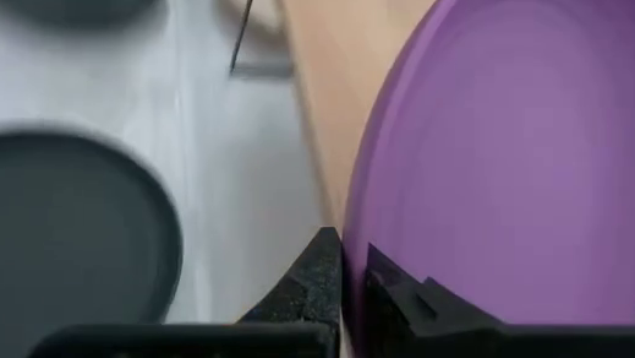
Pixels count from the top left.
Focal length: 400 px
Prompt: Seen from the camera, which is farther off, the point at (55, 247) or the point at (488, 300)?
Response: point at (55, 247)

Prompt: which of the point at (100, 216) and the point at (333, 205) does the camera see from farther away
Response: point at (100, 216)

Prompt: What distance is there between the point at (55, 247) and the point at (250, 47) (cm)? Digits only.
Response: 27.9

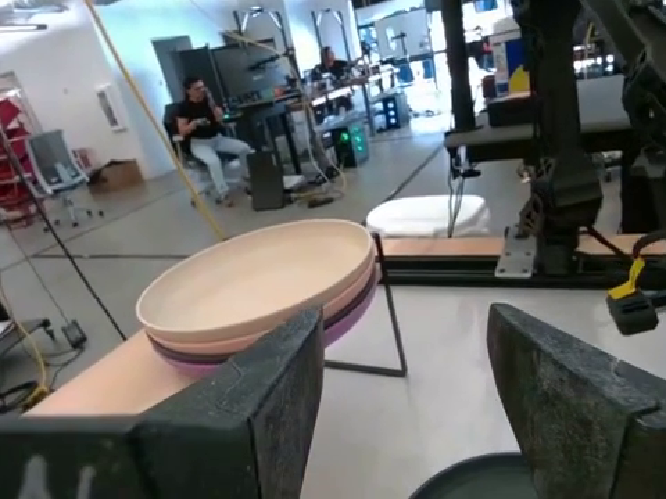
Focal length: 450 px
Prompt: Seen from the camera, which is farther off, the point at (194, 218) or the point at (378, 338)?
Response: point at (194, 218)

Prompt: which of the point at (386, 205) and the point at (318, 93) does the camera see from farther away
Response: point at (318, 93)

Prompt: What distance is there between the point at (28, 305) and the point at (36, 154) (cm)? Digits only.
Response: 216.0

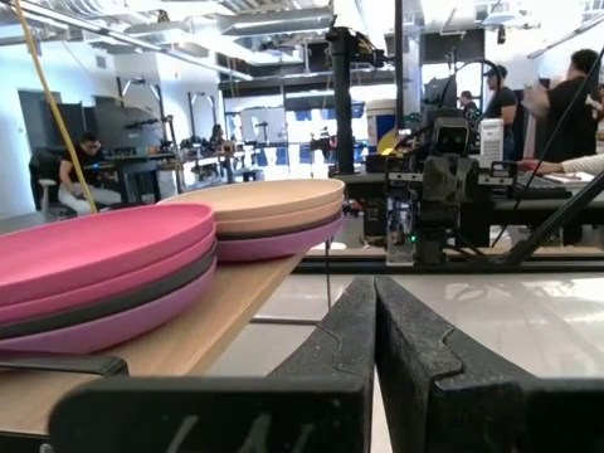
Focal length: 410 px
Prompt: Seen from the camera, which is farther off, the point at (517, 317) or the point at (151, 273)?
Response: point at (517, 317)

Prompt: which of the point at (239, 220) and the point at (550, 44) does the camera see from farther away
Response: point at (550, 44)

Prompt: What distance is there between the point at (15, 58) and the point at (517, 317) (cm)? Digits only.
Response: 615.6

